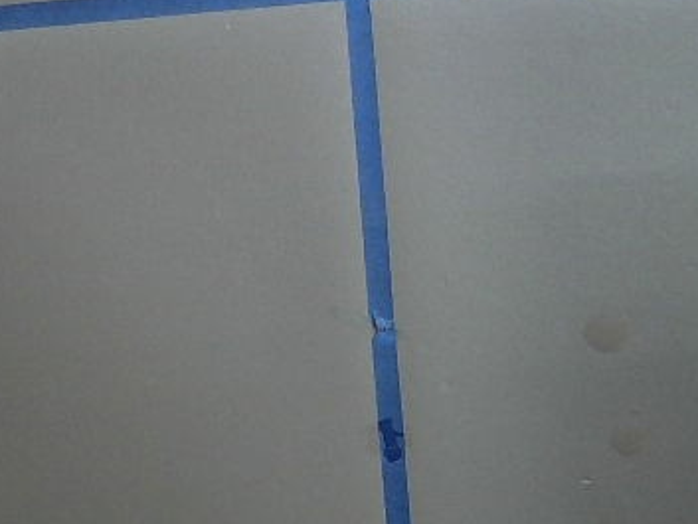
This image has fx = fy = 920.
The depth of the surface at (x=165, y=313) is 0.361 m.
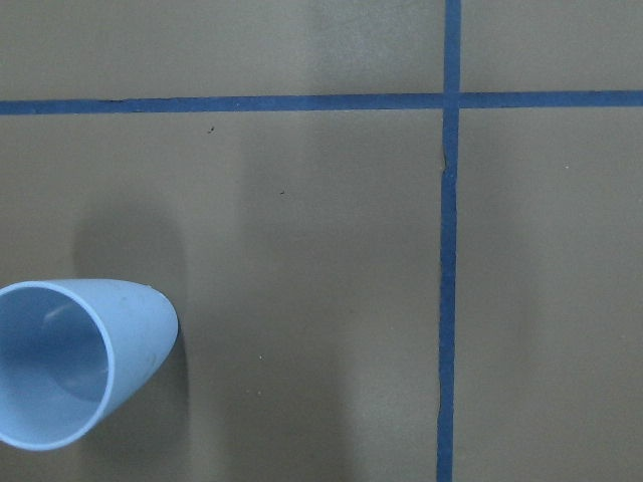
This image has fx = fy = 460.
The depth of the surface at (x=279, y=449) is 0.312 m.
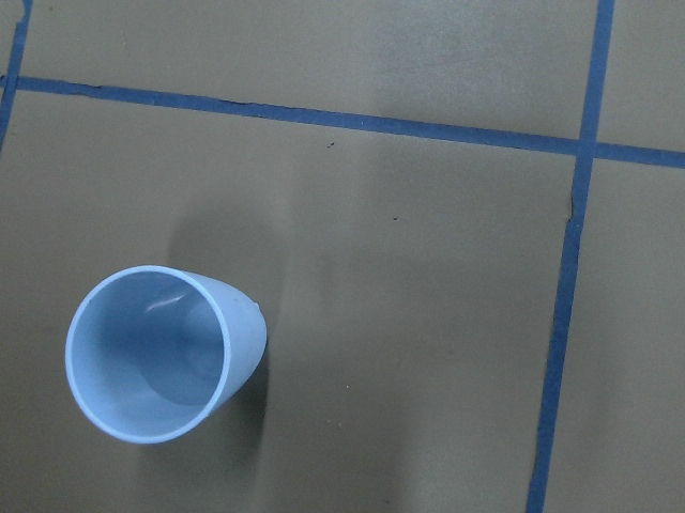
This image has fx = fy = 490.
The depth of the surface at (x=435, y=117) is 0.318 m.
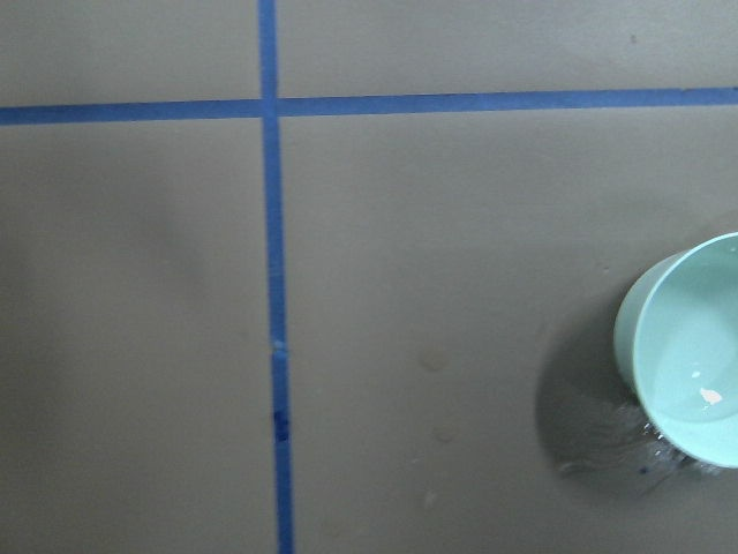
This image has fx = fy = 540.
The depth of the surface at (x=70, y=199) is 0.297 m.
